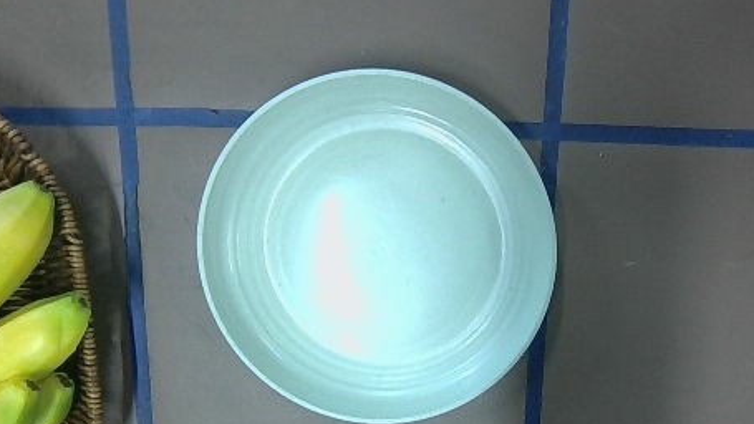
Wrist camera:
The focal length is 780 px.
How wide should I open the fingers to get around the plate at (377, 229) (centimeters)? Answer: Maybe 20 centimeters.
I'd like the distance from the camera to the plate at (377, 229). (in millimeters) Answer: 446 millimeters, roughly.
